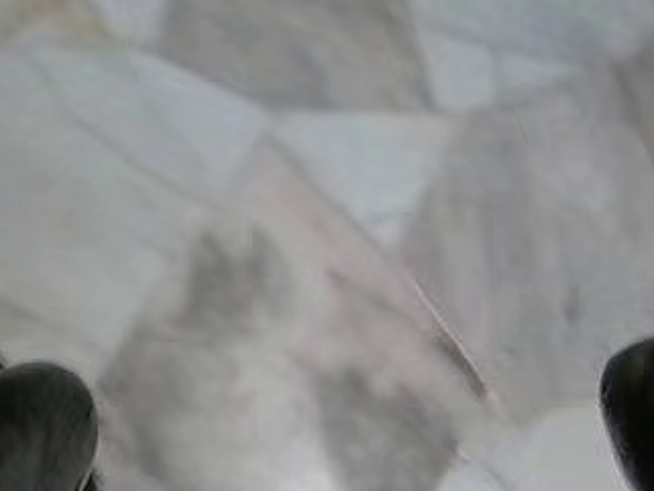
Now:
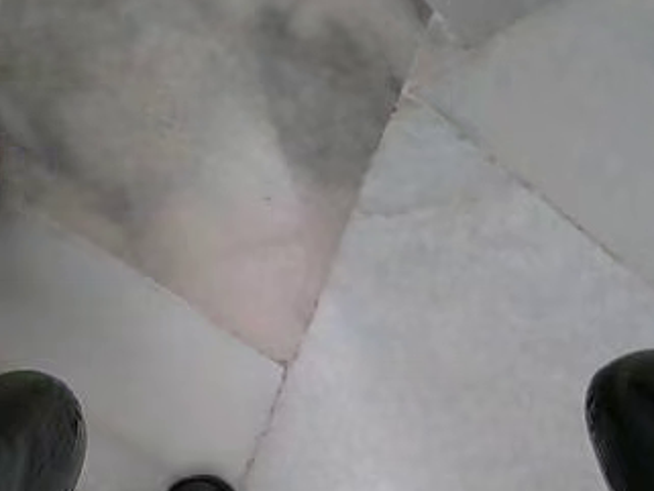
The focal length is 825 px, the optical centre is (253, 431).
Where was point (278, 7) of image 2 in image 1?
[359, 370]
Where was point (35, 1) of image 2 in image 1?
[159, 337]
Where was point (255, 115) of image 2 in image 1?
[329, 453]
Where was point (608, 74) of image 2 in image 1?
hidden
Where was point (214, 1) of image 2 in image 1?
[307, 358]
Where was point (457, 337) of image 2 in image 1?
out of view
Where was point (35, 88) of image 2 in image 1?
[145, 405]
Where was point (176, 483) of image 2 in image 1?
out of view
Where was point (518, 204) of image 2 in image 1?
out of view
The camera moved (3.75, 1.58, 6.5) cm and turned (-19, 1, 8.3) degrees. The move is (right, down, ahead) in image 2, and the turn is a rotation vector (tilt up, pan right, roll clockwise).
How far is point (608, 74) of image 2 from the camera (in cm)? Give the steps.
Same point in image 1: hidden, so can't triangulate
Depth ≈ 62.8 cm
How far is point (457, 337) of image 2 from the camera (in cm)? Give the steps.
Same point in image 1: out of view, so can't triangulate
Depth ≈ 63.6 cm
